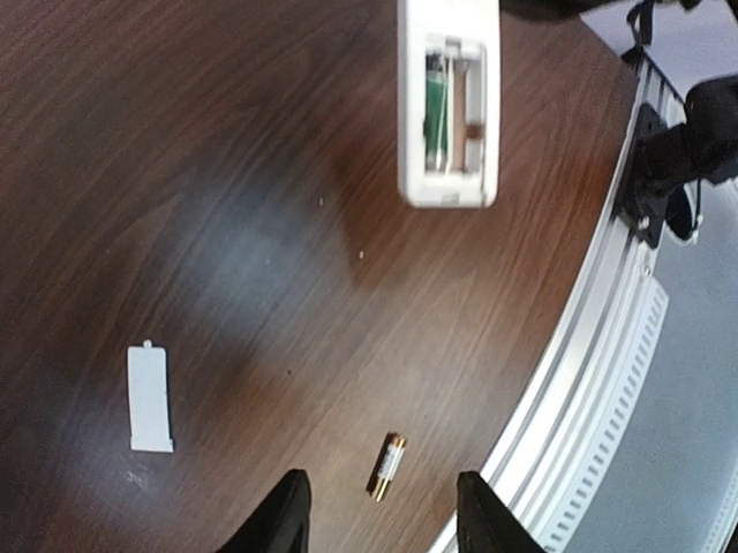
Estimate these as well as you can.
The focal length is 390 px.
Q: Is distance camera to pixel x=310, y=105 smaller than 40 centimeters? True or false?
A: true
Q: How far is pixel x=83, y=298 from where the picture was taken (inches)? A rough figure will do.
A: about 7 inches
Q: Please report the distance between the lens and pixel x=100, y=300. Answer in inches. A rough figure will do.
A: about 8 inches
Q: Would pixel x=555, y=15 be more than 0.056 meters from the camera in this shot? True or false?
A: true
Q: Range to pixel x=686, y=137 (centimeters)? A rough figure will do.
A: about 28 centimeters
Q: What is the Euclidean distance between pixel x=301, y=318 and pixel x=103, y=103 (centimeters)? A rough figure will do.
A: about 21 centimeters
